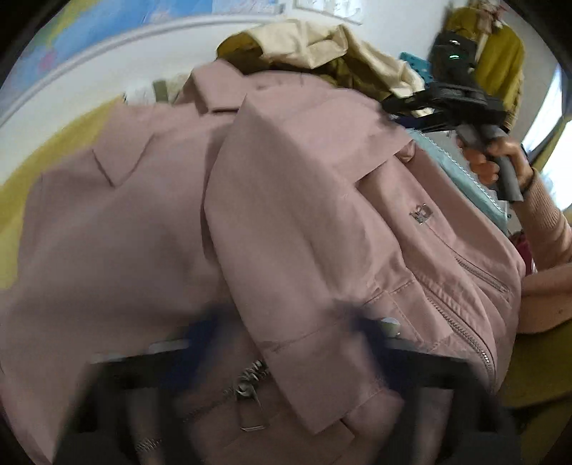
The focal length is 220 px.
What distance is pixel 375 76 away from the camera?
25.9 cm

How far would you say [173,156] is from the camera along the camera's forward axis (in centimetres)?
16.6

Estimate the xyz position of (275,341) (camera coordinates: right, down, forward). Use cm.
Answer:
(-0.5, 4.8, 10.1)

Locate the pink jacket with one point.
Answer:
(286, 215)

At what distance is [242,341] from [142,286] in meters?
0.068

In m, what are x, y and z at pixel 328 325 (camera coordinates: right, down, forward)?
(0.021, 0.041, 0.102)

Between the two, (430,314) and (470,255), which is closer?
(430,314)

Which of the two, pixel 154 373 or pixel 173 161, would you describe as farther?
pixel 173 161

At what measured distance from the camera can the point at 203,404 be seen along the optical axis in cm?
8.6

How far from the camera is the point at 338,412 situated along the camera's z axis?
0.075 metres

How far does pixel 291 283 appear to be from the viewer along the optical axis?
0.360ft

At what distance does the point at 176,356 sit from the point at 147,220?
0.338ft

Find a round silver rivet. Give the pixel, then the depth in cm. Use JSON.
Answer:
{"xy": [390, 326], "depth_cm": 8.9}

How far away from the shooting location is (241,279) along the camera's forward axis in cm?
11.3

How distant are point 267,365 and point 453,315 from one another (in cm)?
12.0

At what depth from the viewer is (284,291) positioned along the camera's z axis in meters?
0.108

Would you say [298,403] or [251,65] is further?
[251,65]

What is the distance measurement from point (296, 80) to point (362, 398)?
33.7 centimetres

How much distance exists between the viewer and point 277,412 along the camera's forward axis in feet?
0.294
